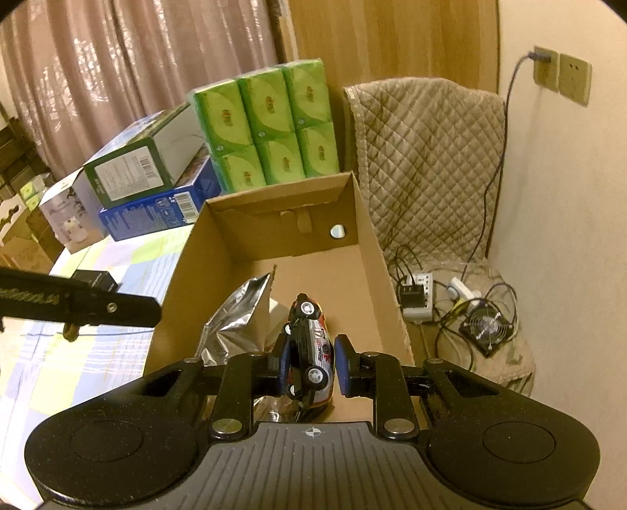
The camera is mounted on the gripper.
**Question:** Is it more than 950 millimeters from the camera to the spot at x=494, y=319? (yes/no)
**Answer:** no

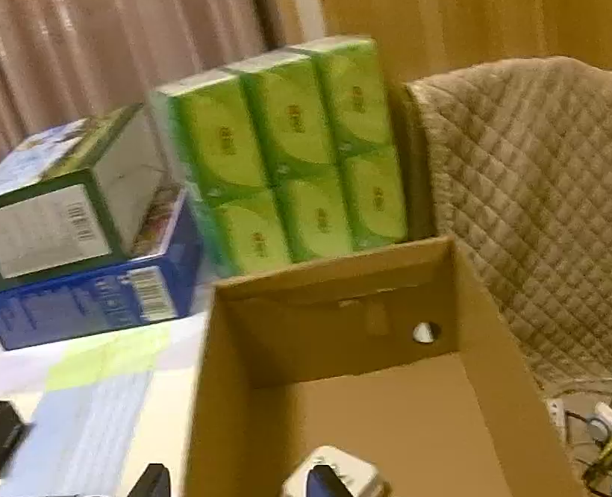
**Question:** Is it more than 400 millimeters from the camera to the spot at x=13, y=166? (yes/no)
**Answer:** yes

